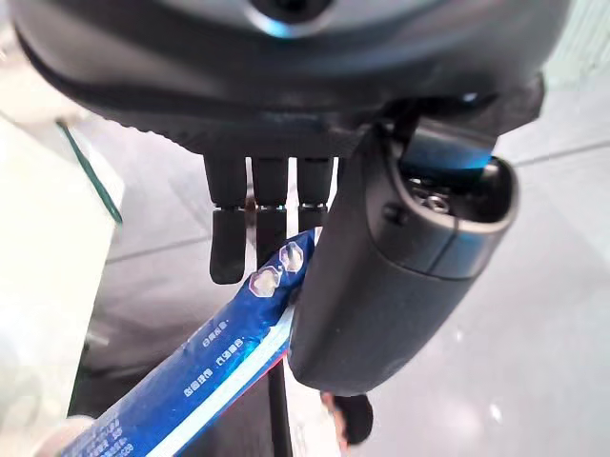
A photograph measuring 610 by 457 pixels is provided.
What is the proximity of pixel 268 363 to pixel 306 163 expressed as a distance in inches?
3.53

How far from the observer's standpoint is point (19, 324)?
0.294 metres

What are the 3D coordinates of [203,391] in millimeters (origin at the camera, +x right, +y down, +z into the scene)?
(-32, 49, 91)

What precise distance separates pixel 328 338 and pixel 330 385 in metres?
0.018

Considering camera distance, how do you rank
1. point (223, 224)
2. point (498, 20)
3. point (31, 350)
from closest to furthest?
point (498, 20) → point (223, 224) → point (31, 350)

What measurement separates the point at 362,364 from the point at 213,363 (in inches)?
1.96

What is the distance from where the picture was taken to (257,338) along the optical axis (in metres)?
0.093

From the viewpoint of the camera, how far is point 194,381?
9.1 cm

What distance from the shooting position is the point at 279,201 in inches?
5.54

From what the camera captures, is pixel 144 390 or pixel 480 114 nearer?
pixel 480 114

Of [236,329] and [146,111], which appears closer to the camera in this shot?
[146,111]

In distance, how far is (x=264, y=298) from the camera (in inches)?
3.70

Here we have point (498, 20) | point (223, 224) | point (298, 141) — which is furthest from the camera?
point (223, 224)

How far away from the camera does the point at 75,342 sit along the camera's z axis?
34.9cm

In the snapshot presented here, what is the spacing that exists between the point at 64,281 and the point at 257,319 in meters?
0.394

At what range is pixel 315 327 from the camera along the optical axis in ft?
0.229

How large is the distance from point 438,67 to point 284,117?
2.5cm

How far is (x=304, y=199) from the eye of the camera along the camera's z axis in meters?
0.150

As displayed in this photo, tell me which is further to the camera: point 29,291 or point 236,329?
point 29,291

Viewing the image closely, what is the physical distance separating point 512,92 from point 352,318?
4.9 cm

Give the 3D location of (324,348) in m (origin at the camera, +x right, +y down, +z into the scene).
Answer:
(0.005, 0.027, 0.070)

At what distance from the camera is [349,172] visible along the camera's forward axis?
5.9cm

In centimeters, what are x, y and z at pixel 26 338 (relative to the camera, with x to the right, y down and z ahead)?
(-28.7, 10.4, 29.5)
